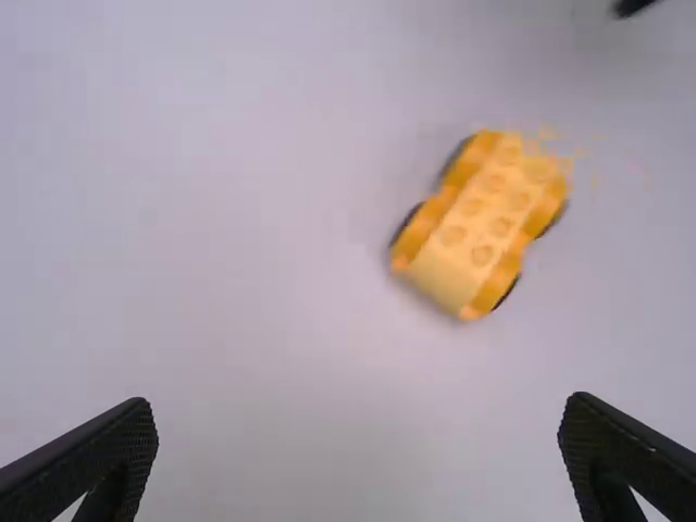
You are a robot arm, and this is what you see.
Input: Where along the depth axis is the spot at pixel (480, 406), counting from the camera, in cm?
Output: 20.8 cm.
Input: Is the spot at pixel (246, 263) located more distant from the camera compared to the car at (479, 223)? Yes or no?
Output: Yes.
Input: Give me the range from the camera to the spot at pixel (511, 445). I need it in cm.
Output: 20.4 cm.
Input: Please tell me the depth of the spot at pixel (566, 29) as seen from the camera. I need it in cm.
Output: 26.5 cm.
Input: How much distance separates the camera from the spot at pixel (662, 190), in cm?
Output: 24.1 cm.
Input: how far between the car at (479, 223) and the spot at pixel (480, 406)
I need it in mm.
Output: 90 mm.
